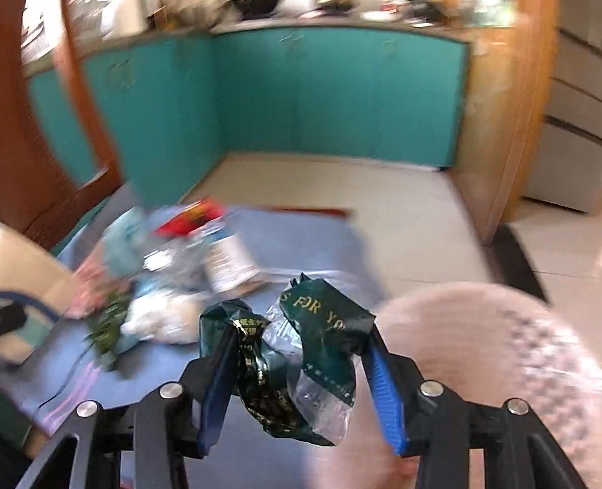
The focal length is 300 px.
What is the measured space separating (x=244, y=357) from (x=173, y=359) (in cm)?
19.9

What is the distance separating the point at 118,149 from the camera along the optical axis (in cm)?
83.4

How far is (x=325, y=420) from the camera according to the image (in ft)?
0.299

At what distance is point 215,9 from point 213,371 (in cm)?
193.2

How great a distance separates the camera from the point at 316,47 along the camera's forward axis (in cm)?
124.5

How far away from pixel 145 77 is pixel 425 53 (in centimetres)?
123.4

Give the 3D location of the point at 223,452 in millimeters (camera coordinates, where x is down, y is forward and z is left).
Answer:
(159, 187, 61)

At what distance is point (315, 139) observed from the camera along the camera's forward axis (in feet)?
5.124

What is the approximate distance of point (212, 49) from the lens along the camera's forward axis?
1.289 m

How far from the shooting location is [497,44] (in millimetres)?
811

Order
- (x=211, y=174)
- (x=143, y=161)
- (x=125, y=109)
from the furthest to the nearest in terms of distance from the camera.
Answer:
1. (x=211, y=174)
2. (x=143, y=161)
3. (x=125, y=109)

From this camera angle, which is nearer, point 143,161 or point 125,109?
point 125,109

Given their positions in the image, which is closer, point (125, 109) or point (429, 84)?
point (125, 109)

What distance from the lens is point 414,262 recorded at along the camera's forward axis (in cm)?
100.7

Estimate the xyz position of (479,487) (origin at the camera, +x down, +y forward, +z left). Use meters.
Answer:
(0.274, 0.212, -0.204)

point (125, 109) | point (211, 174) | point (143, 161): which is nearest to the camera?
point (125, 109)

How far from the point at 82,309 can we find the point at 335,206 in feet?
3.633

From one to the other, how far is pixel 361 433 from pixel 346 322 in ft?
0.445

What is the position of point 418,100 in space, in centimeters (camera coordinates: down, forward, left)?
(-72.7, 131.9, -58.4)

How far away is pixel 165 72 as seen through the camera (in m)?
0.985

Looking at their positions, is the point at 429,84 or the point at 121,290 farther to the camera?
the point at 429,84

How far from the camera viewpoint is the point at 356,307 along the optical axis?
0.362 ft

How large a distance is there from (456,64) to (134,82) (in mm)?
1410
